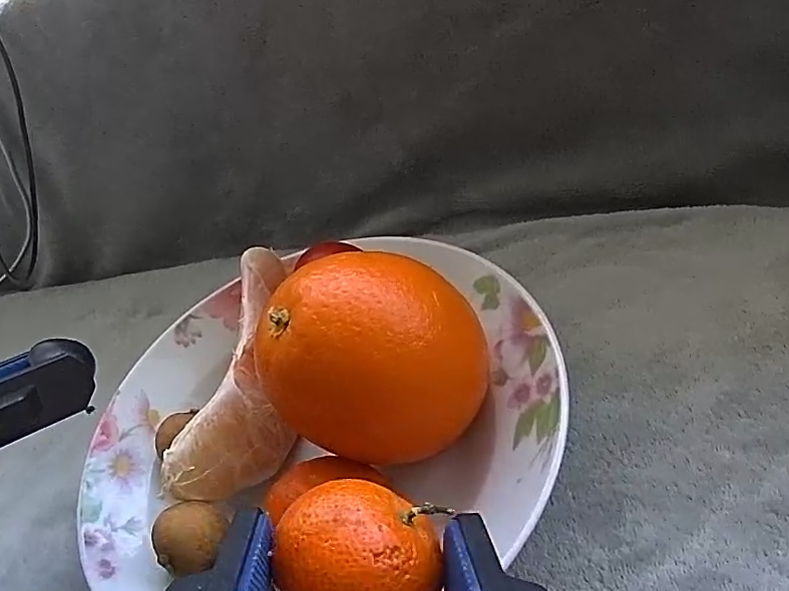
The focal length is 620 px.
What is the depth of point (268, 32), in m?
0.248
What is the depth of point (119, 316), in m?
0.347
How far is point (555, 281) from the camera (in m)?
0.238
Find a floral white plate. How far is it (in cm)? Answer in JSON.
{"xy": [499, 474], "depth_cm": 17.3}
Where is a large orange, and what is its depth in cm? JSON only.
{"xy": [372, 348], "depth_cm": 15.9}
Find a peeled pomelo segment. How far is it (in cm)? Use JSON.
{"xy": [238, 442], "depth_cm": 20.6}
